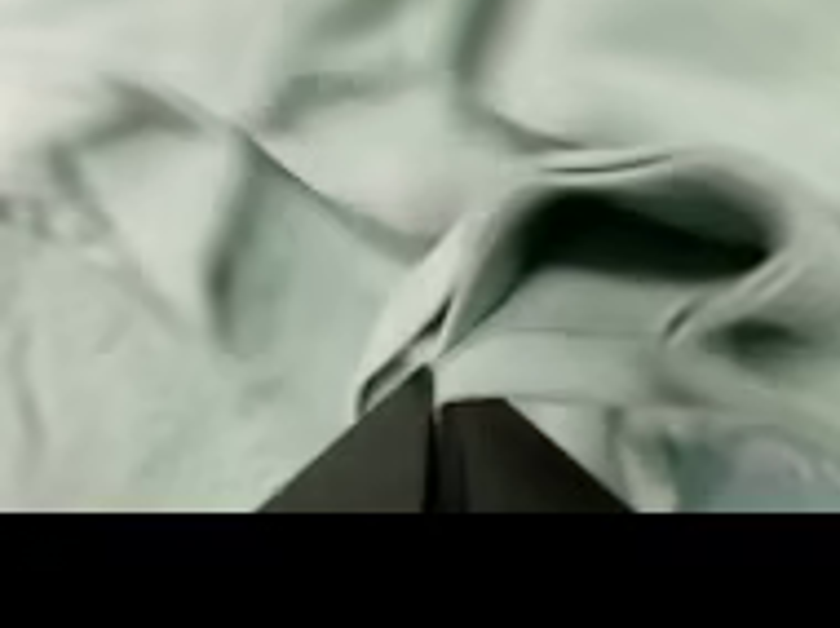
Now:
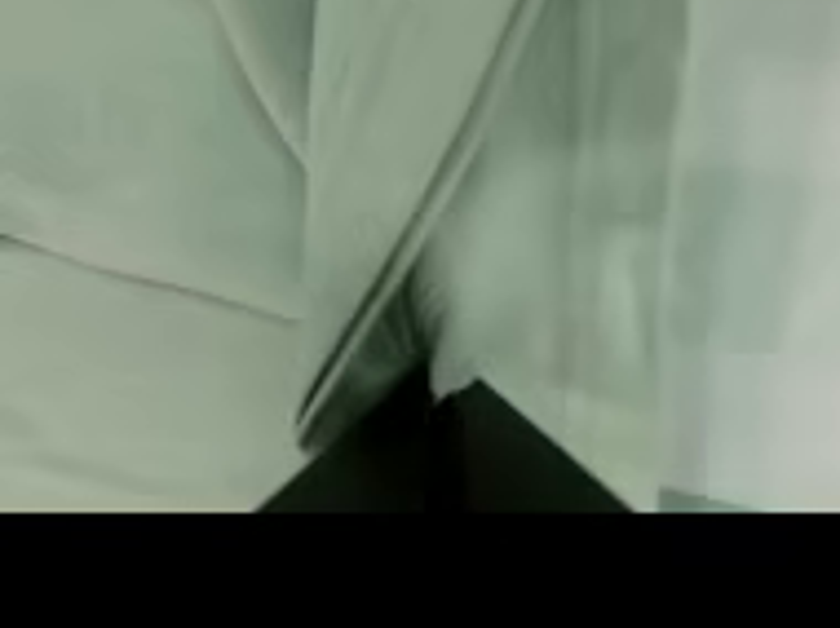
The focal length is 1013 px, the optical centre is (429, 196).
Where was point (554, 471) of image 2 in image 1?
on the gripper
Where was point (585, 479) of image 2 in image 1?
on the gripper
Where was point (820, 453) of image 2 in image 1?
out of view
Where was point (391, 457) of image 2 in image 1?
on the gripper
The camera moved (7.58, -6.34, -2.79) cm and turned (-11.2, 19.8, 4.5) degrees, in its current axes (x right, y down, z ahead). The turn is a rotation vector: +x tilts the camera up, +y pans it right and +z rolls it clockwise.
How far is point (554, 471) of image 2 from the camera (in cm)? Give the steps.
In image 1: it moves with the camera, so can't triangulate
Estimated depth ≈ 14.4 cm
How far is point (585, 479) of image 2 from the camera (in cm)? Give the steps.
In image 1: it moves with the camera, so can't triangulate
Estimated depth ≈ 14.2 cm
